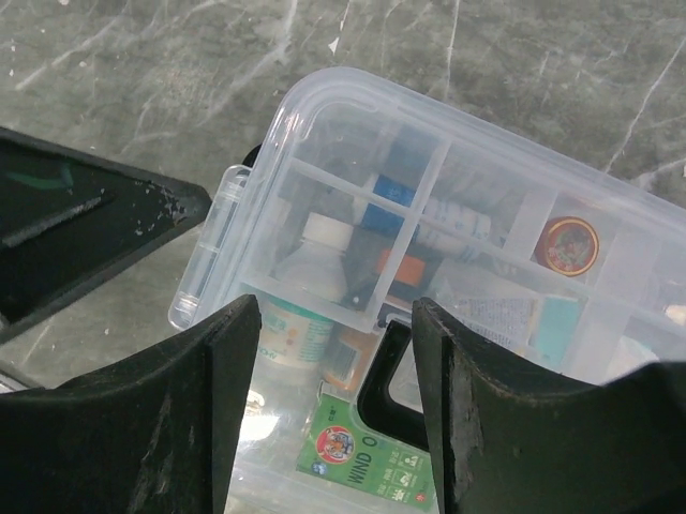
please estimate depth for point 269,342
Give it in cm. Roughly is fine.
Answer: About 16 cm.
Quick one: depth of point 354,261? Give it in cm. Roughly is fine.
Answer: It's 16 cm away.
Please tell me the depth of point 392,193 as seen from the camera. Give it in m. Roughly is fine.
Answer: It's about 0.16 m away.
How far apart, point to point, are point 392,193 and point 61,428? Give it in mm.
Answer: roughly 129 mm
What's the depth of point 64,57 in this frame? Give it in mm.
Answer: I'd say 275 mm.
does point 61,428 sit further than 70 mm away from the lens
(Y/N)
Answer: N
